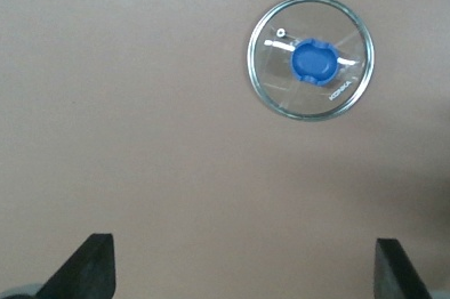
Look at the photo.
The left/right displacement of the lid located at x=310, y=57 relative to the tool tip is 5.6 cm to the right.
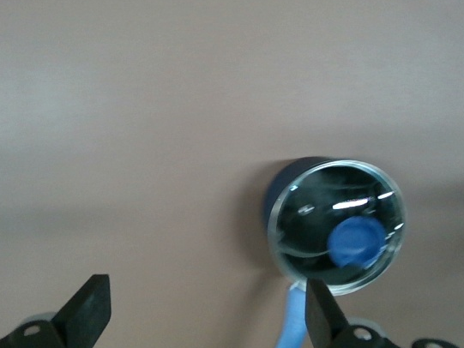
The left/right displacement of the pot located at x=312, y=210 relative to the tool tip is 12.0 cm to the right.
